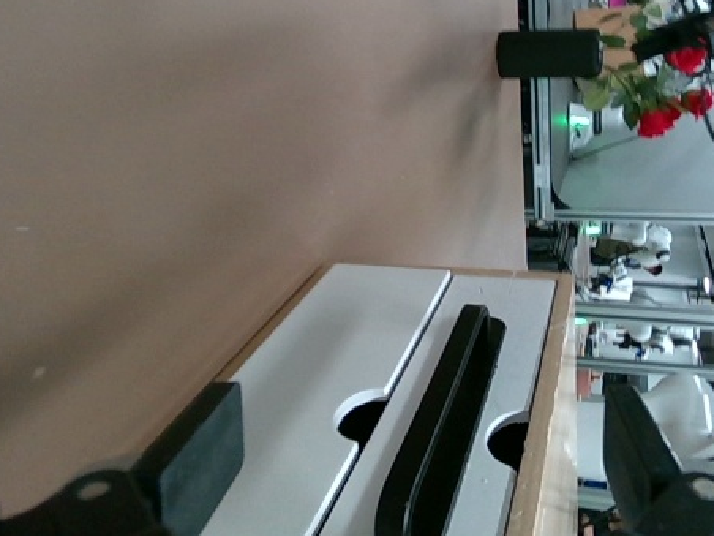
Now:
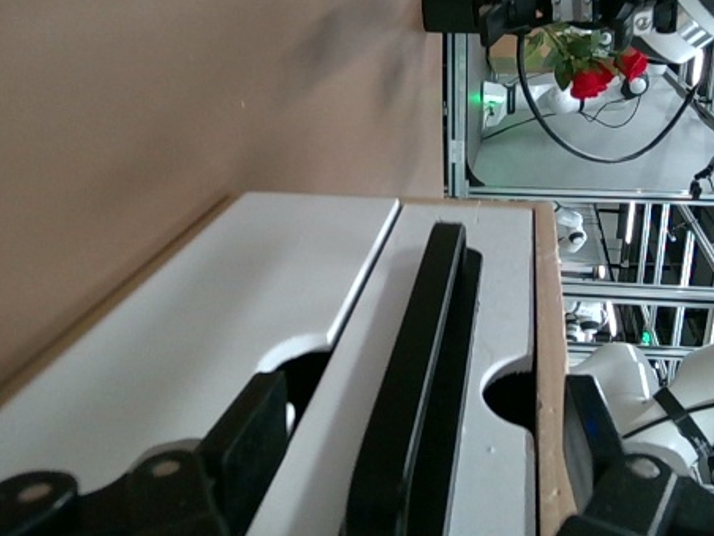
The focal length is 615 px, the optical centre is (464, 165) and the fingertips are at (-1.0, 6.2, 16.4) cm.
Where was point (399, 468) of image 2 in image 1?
[408, 491]
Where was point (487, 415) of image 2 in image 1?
[486, 455]
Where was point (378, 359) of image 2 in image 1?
[411, 410]
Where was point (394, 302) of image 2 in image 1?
[430, 365]
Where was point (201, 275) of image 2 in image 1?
[300, 339]
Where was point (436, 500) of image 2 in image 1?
[440, 514]
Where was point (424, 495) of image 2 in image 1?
[431, 509]
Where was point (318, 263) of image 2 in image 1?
[384, 329]
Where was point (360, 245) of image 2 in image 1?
[416, 314]
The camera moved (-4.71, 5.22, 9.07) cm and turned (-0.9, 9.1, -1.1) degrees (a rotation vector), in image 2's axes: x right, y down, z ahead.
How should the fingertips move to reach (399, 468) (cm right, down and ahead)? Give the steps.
Match in image 1: (408, 491)
Lens distortion: small
With the camera's turn undone = (408, 491) rotated by (0.9, -9.1, 1.1) degrees = (302, 486)
Parallax in x = 302 - 399 = -97 px
Pixels from centre = 302 - 464 = -162 px
Depth = (focal length * move right - pixels from centre * move ahead) / parallax = (615 * (-4.71) - (-162) * 9.07) / (-97) = (-2896.65 - (-1469.34)) / (-97) = -1427.31 / (-97) = 14.7 cm
Right of the camera = (x - centre x) * depth / focal length = (399 - 464) * 14.7 / 615 = -1.6 cm
Down from the camera = (y - centre y) * depth / focal length = (468 - 165) * 14.7 / 615 = 7.2 cm
Offset = (right, down, depth) - fingertips = (-1.6, 7.2, 14.7) - (-1.0, 6.2, 16.4) = (-0.6, 1.0, -1.7) cm
Between the fingers? yes
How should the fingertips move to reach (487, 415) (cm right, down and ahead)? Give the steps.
Match in image 1: (486, 455)
Lens distortion: small
With the camera's turn undone = (486, 455) rotated by (0.9, -9.1, 1.1) degrees = (383, 445)
Parallax in x = 383 - 487 = -104 px
Pixels from centre = 383 - 464 = -81 px
Depth = (focal length * move right - pixels from centre * move ahead) / parallax = (615 * (-4.71) - (-81) * 9.07) / (-104) = (-2896.65 - (-734.67)) / (-104) = -2161.98 / (-104) = 20.8 cm
Right of the camera = (x - centre x) * depth / focal length = (487 - 464) * 20.8 / 615 = 0.8 cm
Down from the camera = (y - centre y) * depth / focal length = (415 - 165) * 20.8 / 615 = 8.5 cm
Offset = (right, down, depth) - fingertips = (0.8, 8.5, 20.8) - (-1.0, 6.2, 16.4) = (1.8, 2.3, 4.4) cm
Between the fingers? no
